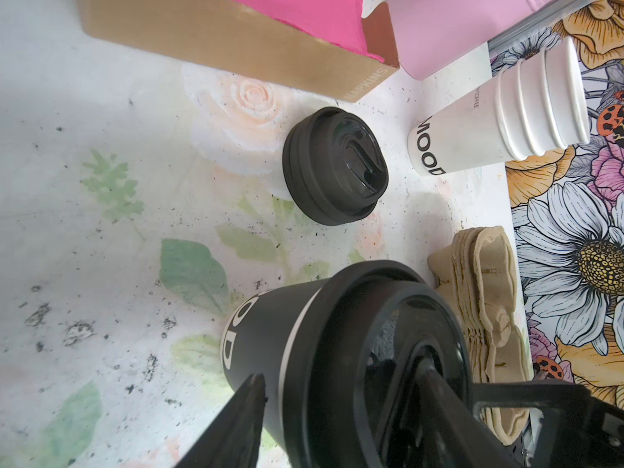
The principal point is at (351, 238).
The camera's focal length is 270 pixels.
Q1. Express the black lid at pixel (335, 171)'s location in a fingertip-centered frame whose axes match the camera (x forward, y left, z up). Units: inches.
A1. 4.0, 0.3, 3.6

